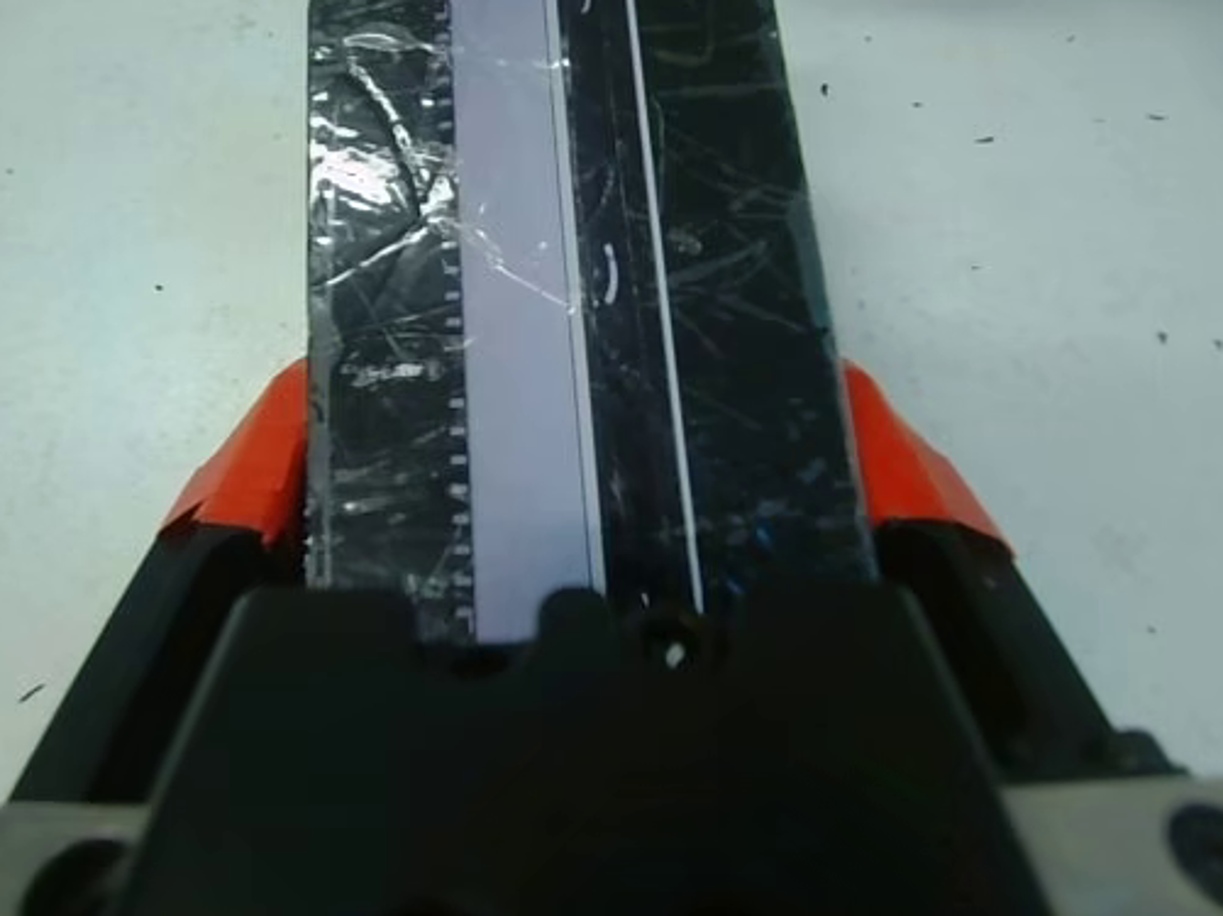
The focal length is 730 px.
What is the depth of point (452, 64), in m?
0.097
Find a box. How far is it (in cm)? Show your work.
Location: (574, 362)
Opposite edges: (310, 264), (812, 224)
Span in pixels = √((812 − 310)² + (264 − 224)²) = 504 px
Real span ≈ 6.2 cm
Depth = focal length × real span ÷ span in pixels = 730 × 6.2 ÷ 504 = 9.0 cm
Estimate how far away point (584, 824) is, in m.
0.046
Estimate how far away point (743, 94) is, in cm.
9.4
